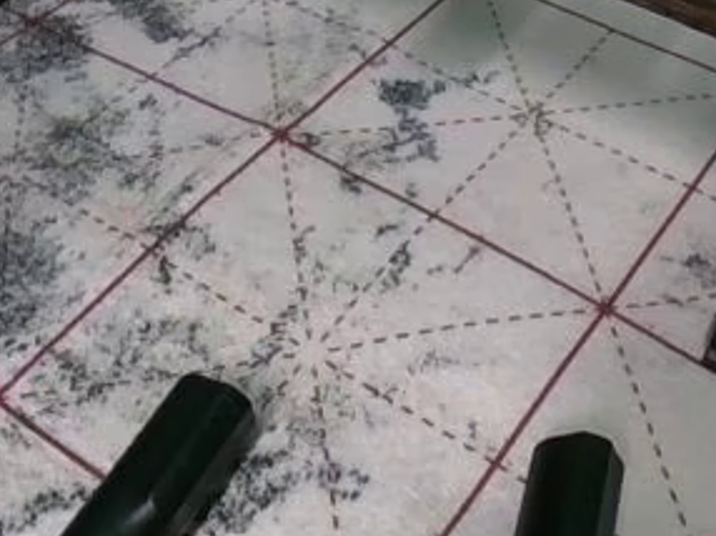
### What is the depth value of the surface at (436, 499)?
Approximately 20.1 cm.

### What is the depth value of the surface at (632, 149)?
Approximately 26.6 cm.

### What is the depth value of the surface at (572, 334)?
Approximately 22.6 cm.

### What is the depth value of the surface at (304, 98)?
Approximately 28.2 cm.

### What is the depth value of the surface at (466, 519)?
Approximately 19.8 cm.

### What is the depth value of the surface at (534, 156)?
Approximately 26.5 cm.

